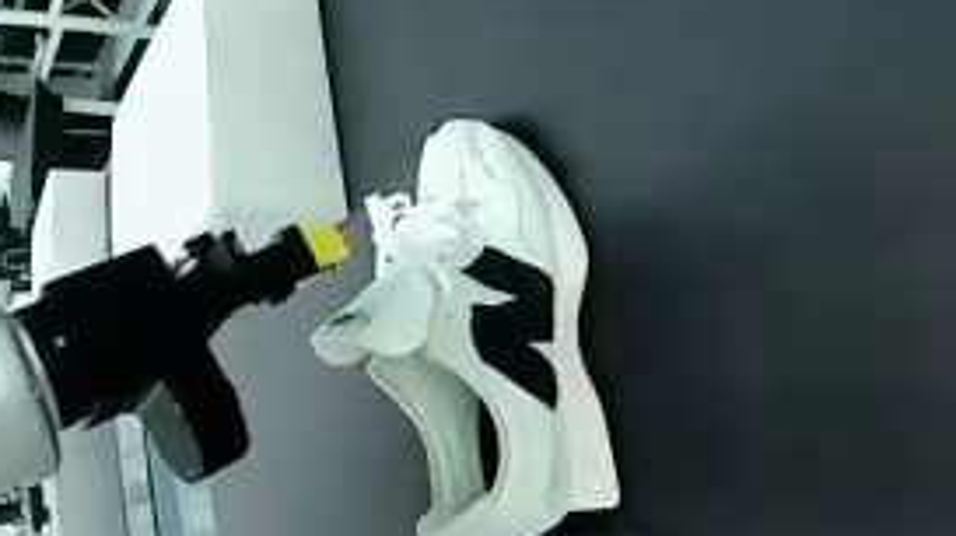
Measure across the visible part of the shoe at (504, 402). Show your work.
Real size ≈ 23.0 cm
Edges: (402, 197), (563, 520)
Apparent size = √((563 − 402)² + (520 − 197)²) = 361 px
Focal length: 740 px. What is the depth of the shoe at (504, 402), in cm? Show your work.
Distance from the camera = focal length × real size ÷ apparent size = 740 × 23.0 ÷ 361 = 47.1 cm
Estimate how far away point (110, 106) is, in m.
3.58
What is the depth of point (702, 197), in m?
0.39
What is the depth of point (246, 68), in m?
0.67
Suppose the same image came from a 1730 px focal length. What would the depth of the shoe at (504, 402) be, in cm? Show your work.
Distance from the camera = focal length × real size ÷ apparent size = 1730 × 23.0 ÷ 361 = 110.2 cm
